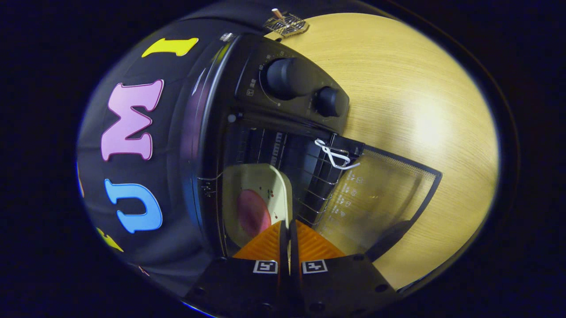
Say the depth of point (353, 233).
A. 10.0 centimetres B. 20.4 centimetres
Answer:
B. 20.4 centimetres
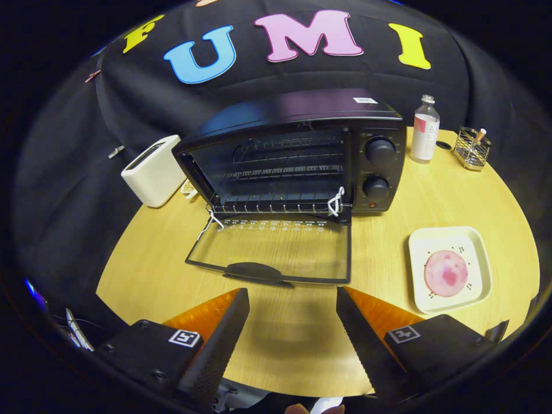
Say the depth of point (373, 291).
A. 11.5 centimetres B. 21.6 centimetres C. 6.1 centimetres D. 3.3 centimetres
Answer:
B. 21.6 centimetres
